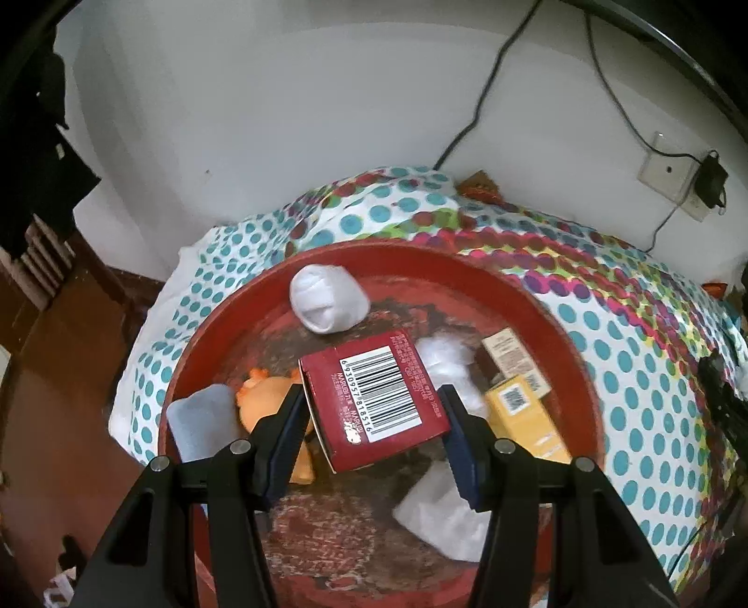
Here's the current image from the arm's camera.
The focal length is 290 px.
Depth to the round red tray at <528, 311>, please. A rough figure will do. about 22cm
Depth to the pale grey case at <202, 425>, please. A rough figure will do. about 15cm
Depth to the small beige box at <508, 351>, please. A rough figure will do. about 20cm
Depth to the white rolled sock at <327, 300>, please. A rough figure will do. about 22cm
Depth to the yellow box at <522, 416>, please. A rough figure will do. about 15cm
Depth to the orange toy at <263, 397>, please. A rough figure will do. about 17cm
